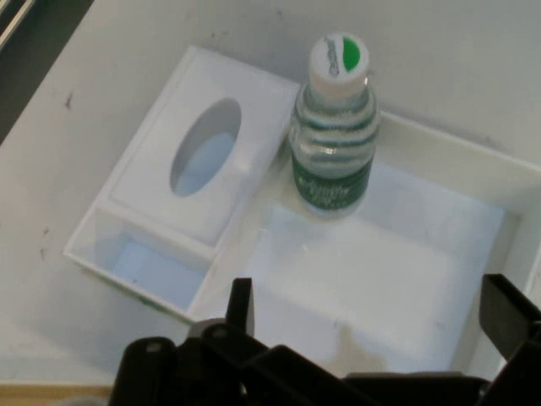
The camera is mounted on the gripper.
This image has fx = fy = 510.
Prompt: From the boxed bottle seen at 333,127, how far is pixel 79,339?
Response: Going straight from the boxed bottle seen at 333,127 to pixel 79,339 covers 27.7 centimeters.

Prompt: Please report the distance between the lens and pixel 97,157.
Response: In camera coordinates, pixel 97,157 has a depth of 48.8 centimeters.

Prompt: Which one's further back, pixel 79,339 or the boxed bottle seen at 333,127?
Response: Of pixel 79,339 and the boxed bottle seen at 333,127, the more remote from the camera is pixel 79,339.

